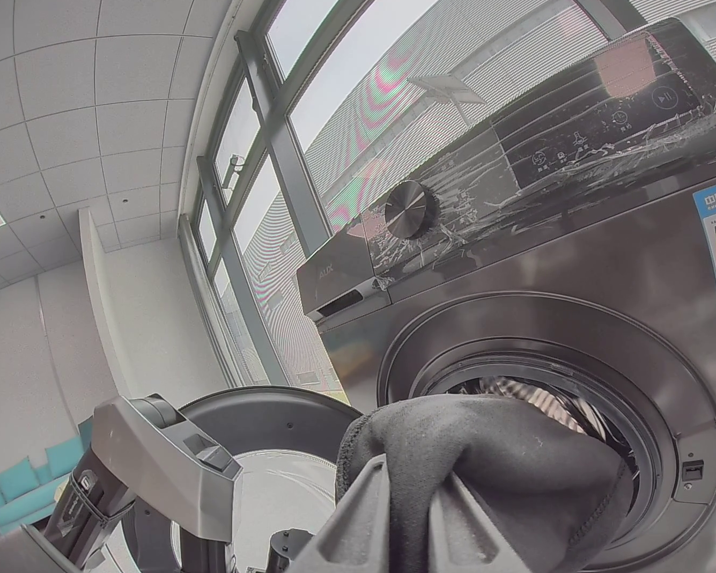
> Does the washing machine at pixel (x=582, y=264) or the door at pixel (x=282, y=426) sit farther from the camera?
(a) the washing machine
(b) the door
b
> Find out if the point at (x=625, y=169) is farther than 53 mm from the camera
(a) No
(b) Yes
b
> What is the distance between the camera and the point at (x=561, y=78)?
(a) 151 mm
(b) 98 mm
a
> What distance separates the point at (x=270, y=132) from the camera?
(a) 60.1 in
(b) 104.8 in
a
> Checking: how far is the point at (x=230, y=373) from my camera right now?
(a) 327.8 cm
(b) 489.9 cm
a
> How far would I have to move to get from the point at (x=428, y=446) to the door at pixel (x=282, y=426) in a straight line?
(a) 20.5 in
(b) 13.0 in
b
